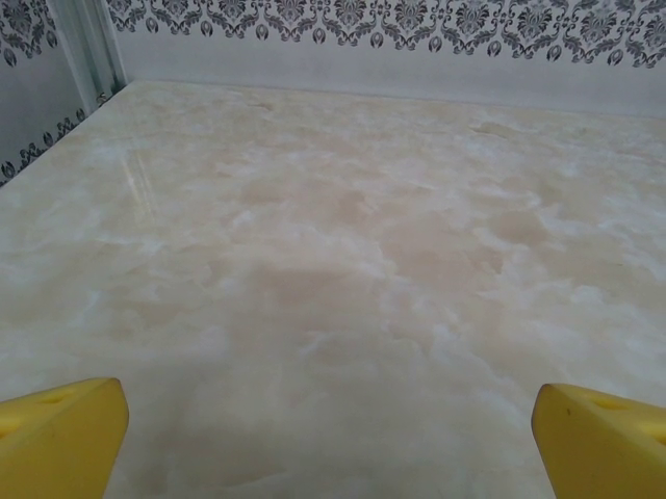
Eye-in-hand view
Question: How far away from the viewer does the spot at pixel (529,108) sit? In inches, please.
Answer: Roughly 16.0 in.

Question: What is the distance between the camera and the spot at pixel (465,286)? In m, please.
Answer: Roughly 0.224 m.

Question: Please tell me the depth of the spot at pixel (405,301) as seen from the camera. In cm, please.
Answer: Roughly 21.5 cm.

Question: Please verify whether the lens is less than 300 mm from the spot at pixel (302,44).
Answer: No.

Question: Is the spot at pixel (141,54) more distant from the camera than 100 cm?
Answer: No.

